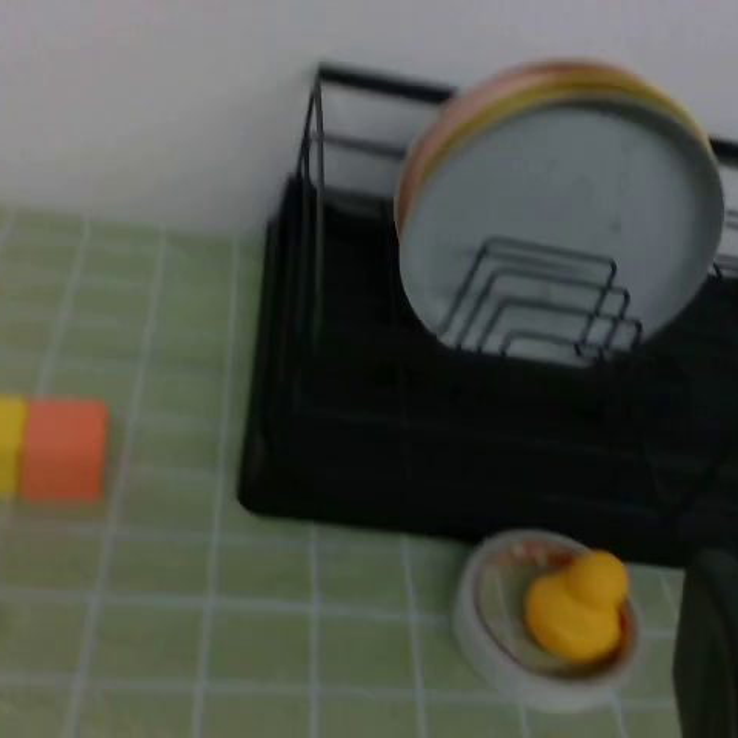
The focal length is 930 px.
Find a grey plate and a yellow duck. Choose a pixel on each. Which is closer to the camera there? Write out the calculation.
Grey plate: at (561, 231), depth: about 56.1 cm
Yellow duck: at (577, 606), depth: about 47.2 cm
Compare the depths: 47.2 < 56.1
Closer: yellow duck
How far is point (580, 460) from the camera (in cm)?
56.5
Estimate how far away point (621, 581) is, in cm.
47.3
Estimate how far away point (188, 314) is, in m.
0.636
